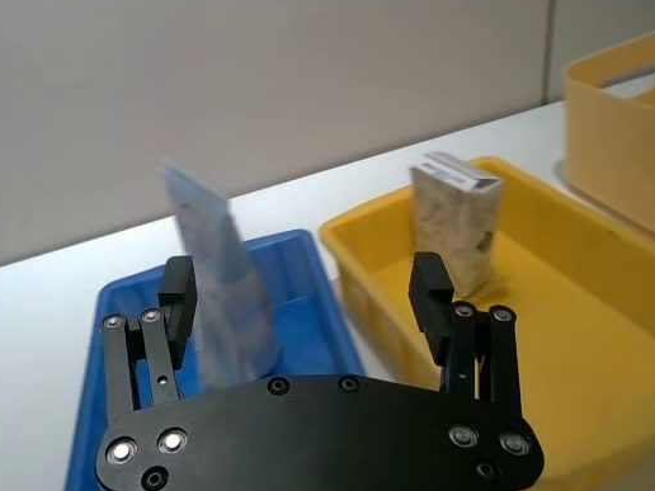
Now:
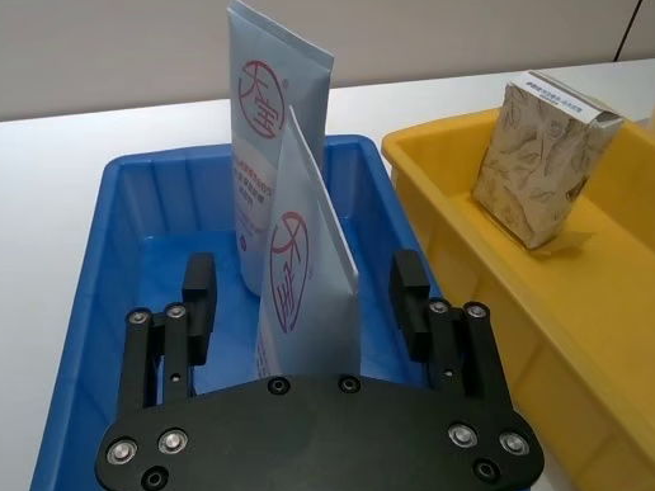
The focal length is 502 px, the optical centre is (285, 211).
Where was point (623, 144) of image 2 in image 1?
[524, 193]
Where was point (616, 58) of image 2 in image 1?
[544, 101]
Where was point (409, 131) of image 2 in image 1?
[339, 218]
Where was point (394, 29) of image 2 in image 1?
[335, 121]
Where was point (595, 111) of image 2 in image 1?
[474, 180]
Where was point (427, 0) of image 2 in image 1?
[357, 92]
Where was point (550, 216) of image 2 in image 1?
[469, 268]
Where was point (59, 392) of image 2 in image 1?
[69, 488]
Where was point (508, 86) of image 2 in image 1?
[410, 168]
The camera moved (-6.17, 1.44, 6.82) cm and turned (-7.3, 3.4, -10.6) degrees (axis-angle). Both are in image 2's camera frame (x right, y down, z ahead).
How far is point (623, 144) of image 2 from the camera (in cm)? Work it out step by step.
Same point in image 1: (524, 193)
Lens distortion: small
Corrected for the turn = (524, 193) rotated by (7.3, -3.4, 10.6) degrees = (495, 171)
Parallax in x = 495 - 623 = -128 px
Pixels from centre = 495 - 285 = 210 px
Depth = (focal length * move right - pixels from centre * move ahead) / parallax = (502 * (-6.17) - 210 * 6.82) / (-128) = (-3097.34 - 1432.2) / (-128) = -4529.54 / (-128) = 35.4 cm
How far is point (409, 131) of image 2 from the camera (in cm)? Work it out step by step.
Same point in image 1: (339, 218)
Lens distortion: small
Corrected for the turn = (339, 218) rotated by (7.3, -3.4, 10.6) degrees = (313, 161)
Parallax in x = 313 - 409 = -96 px
Pixels from centre = 313 - 285 = 28 px
Depth = (focal length * move right - pixels from centre * move ahead) / parallax = (502 * (-6.17) - 28 * 6.82) / (-96) = (-3097.34 - 190.96) / (-96) = -3288.3 / (-96) = 34.3 cm
